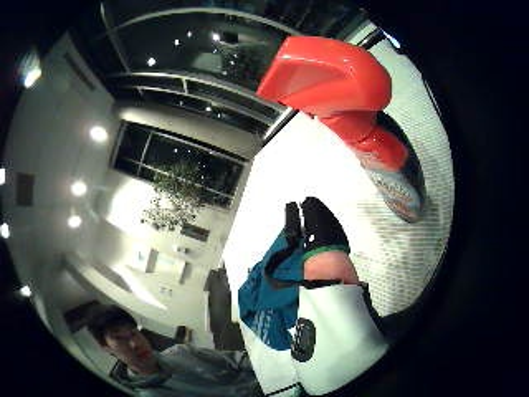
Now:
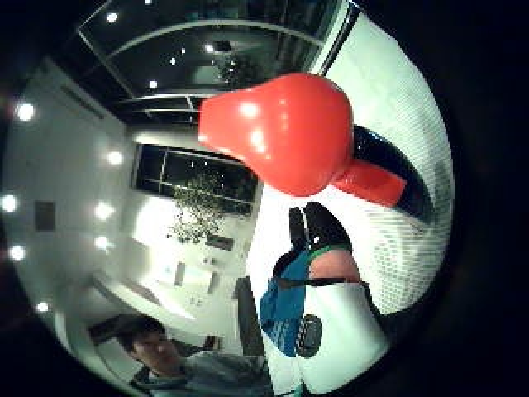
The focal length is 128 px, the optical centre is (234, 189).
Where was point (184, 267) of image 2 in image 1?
[156, 254]
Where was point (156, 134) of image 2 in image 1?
[143, 114]
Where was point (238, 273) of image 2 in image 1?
[211, 265]
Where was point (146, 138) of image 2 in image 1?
[132, 116]
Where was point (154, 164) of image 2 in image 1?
[137, 145]
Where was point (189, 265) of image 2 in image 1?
[162, 253]
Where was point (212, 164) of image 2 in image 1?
[195, 152]
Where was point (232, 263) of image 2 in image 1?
[205, 254]
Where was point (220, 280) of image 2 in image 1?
[192, 270]
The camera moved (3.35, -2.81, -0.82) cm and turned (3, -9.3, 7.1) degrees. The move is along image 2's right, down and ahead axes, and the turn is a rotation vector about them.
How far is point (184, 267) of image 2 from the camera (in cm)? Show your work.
In image 1: (156, 254)
Lens distortion: too large to triangulate
Depth by eye ~ 310.9 cm
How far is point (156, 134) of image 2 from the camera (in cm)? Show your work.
In image 1: (143, 114)
Lens distortion: too large to triangulate
Depth by eye ~ 256.7 cm
